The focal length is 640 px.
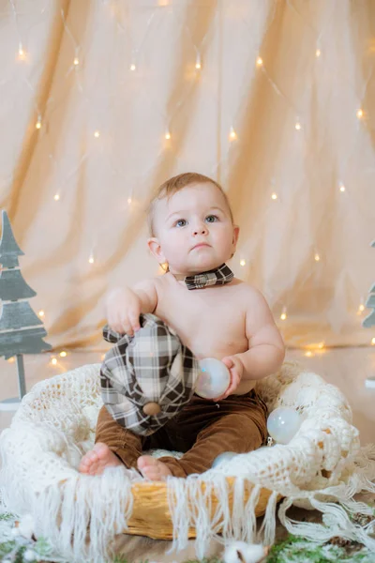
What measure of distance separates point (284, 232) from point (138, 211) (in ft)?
1.59

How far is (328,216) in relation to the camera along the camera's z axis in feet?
6.91

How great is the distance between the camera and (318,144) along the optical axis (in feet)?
6.74

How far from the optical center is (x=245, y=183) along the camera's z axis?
6.81ft

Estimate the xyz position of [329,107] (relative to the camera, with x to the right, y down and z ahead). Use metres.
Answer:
(0.45, -0.55, 2.03)

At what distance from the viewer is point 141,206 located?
2.07 meters

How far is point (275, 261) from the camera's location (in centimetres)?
212

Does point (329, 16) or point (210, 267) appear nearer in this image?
point (210, 267)

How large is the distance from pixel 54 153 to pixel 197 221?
971mm

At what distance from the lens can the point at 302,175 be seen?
207cm

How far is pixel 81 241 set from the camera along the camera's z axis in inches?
82.8

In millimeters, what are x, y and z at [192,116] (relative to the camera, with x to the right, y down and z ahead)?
(16, -519, 2025)

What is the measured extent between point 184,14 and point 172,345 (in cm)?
129

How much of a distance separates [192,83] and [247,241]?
53cm

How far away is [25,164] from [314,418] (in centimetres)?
132

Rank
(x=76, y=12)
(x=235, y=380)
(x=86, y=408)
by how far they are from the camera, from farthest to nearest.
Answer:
(x=76, y=12)
(x=86, y=408)
(x=235, y=380)

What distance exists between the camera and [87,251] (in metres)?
2.11

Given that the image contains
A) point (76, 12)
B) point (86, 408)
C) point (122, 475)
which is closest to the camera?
point (122, 475)

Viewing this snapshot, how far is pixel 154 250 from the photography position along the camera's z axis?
4.32ft

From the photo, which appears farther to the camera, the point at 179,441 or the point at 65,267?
the point at 65,267

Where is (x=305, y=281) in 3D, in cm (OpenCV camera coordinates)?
(39, 0, 214)

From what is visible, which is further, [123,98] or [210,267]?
[123,98]

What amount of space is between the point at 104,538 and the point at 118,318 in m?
0.37
